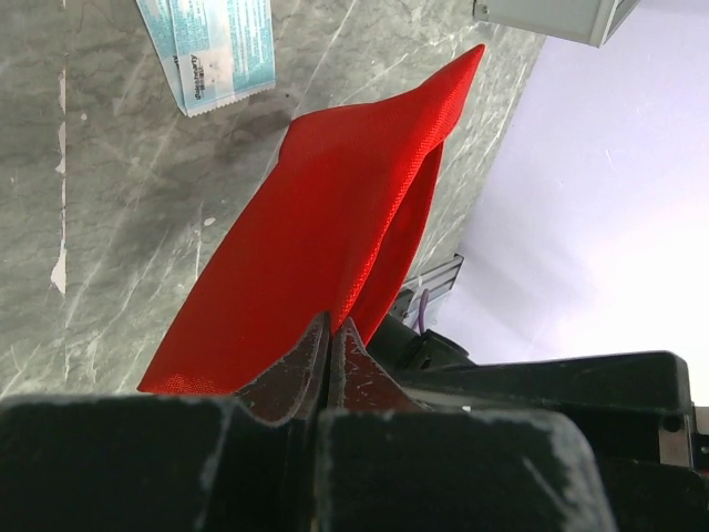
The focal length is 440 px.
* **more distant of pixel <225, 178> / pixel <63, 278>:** Pixel <225, 178>.
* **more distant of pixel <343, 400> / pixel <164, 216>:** Pixel <164, 216>.
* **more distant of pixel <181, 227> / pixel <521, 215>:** Pixel <521, 215>.
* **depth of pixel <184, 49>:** 204 millimetres.
